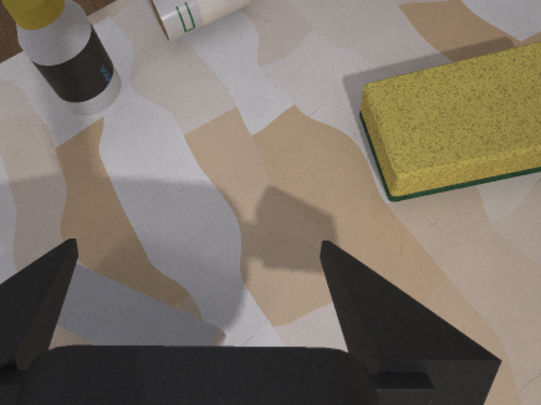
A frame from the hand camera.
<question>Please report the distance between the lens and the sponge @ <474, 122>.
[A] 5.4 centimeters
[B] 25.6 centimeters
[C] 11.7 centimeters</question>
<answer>[B]</answer>
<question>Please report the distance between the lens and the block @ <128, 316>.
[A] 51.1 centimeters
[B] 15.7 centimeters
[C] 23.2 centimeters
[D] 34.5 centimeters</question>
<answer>[C]</answer>
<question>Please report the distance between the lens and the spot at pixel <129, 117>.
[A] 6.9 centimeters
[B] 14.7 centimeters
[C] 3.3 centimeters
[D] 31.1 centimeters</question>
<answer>[D]</answer>
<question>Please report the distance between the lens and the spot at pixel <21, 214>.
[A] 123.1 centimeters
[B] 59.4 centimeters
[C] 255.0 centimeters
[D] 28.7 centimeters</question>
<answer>[D]</answer>
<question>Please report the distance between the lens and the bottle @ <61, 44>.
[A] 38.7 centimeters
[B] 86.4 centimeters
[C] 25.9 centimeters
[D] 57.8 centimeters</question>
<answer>[C]</answer>
